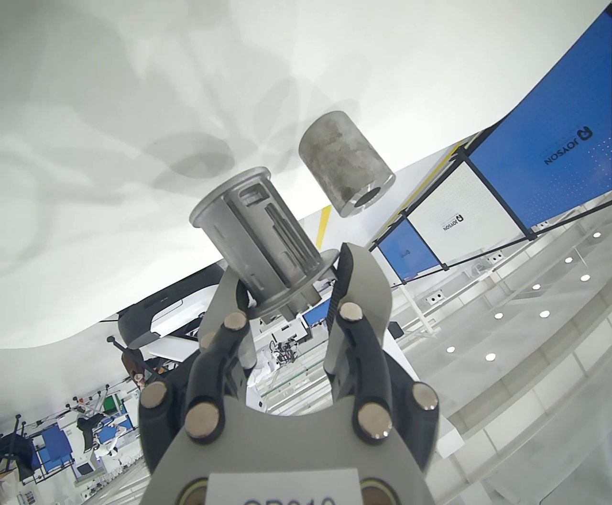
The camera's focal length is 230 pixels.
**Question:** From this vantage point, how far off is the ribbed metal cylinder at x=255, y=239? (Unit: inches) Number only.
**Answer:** 4

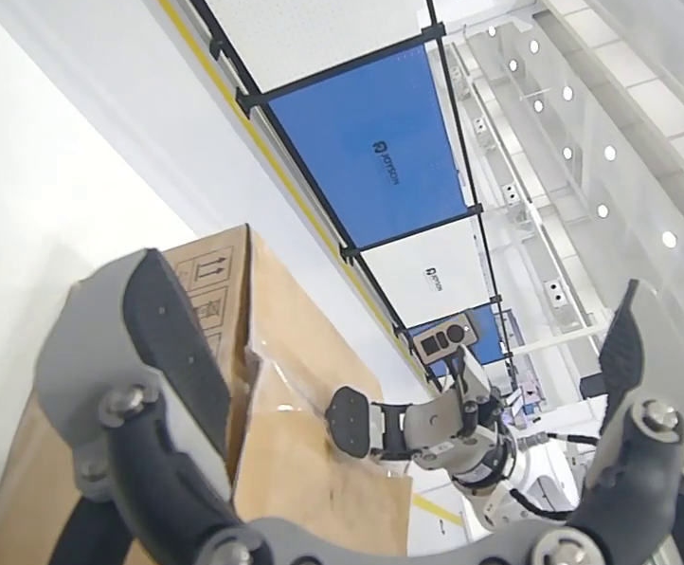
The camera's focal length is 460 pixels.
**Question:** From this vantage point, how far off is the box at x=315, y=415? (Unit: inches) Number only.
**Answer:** 14

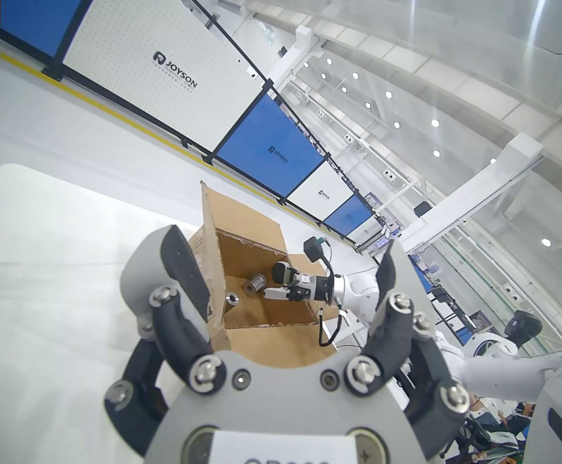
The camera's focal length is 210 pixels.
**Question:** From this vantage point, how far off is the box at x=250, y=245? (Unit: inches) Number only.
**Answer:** 23

